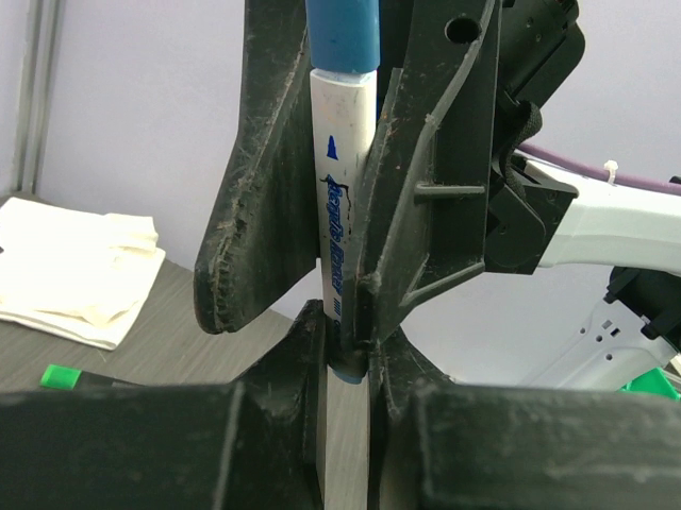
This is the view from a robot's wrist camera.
Prompt: Estimate the real-world distance between pixel (111,94) and pixel (273,354).
A. 30 inches
B. 45 inches
Response: A

Prompt: Do you think pixel (170,310) or pixel (630,323) is closer to the camera?
A. pixel (170,310)
B. pixel (630,323)
Response: B

Prompt: What distance separates pixel (273,354) from the camera?
A. 4 inches
B. 2 inches
Response: A

Prompt: How far off is pixel (111,94) from whoever took this picture?
A. 28 inches
B. 49 inches
C. 85 inches
D. 16 inches
Response: A

Prompt: Quick one: pixel (300,89) nearer the lens than pixel (213,80)?
A. Yes
B. No
Response: A

